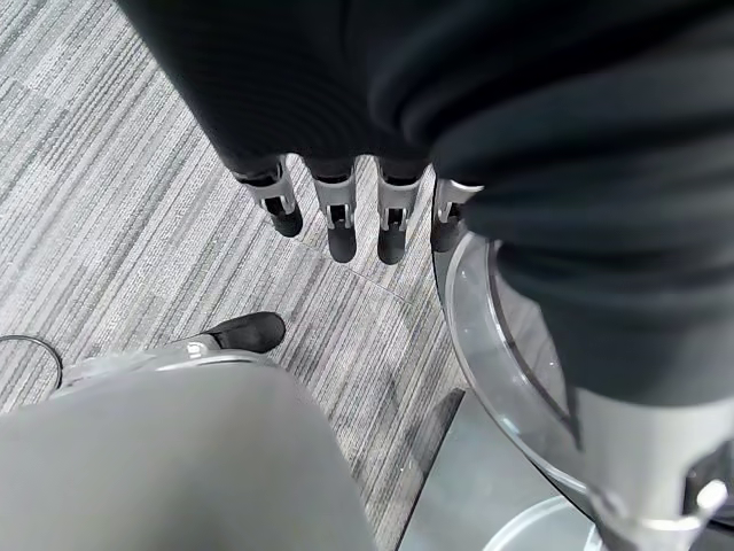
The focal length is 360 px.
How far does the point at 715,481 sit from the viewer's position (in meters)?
0.06

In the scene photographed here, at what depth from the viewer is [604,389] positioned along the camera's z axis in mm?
65

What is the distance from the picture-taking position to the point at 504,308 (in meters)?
0.33

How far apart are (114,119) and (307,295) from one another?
38.6cm

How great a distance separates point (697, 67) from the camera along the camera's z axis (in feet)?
0.13

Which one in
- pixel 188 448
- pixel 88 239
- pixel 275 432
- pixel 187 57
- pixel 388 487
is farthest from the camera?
pixel 388 487

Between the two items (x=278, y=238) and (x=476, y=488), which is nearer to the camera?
(x=476, y=488)

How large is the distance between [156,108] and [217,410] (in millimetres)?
558

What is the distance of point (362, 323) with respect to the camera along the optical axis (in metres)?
0.65

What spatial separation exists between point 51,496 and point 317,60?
18.3 cm

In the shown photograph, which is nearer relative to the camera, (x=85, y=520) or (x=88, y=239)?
(x=85, y=520)

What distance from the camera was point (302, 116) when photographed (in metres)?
0.07

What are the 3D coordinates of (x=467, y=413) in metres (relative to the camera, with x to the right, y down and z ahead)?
(0.156, 0.198, 0.608)

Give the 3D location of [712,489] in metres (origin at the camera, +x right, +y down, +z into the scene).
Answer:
(0.059, 0.034, 0.062)

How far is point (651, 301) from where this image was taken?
0.173ft

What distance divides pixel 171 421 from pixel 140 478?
0.106ft

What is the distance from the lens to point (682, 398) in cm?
5.7
